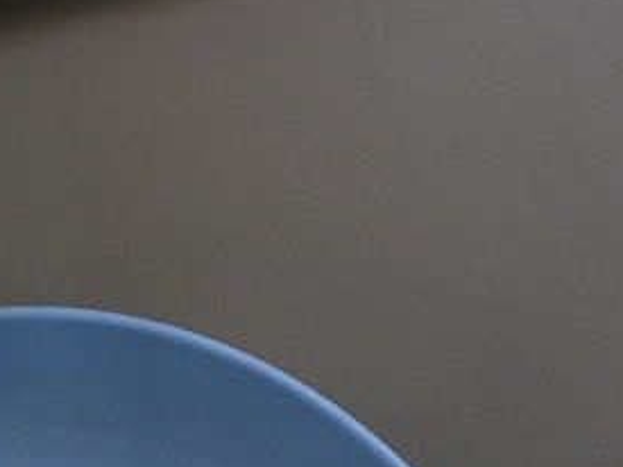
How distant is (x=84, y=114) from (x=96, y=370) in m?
0.073

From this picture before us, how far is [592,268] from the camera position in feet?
0.772

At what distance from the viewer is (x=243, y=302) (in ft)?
0.794

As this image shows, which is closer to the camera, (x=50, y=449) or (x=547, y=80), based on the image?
(x=50, y=449)

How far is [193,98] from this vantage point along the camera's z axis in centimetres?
26.1

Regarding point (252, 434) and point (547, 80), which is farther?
point (547, 80)

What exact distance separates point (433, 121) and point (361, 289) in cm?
4.5

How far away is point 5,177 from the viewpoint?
26.0 cm

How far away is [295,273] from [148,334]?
43 millimetres

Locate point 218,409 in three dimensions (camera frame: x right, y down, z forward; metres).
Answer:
(-0.019, 0.037, 0.216)

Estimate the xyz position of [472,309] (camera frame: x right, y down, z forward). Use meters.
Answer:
(0.036, 0.017, 0.235)

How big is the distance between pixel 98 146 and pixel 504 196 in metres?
0.099

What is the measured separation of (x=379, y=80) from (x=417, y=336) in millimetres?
64

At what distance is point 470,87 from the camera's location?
25.4 cm

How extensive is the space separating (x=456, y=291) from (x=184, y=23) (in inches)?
3.84

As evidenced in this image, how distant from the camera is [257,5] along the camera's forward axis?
0.268 metres

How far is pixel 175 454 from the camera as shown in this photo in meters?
0.222

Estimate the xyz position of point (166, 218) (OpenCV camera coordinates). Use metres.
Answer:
(-0.035, -0.003, 0.251)

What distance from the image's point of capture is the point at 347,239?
0.802 ft

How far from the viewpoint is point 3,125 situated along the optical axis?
26.5 cm
